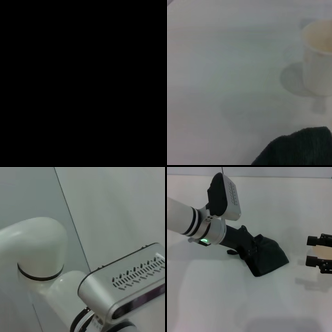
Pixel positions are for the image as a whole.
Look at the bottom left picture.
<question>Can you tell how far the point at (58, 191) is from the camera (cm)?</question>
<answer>Its depth is about 210.7 cm.</answer>
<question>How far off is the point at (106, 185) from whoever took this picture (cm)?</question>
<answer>The point at (106, 185) sits about 165.1 cm away.</answer>
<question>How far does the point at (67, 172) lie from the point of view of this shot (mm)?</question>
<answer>2015 mm from the camera.</answer>
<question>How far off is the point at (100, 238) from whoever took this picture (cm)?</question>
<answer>It's roughly 190.5 cm from the lens.</answer>
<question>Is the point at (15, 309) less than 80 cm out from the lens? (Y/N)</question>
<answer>N</answer>
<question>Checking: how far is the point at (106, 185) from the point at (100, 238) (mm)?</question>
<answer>Close to 331 mm.</answer>
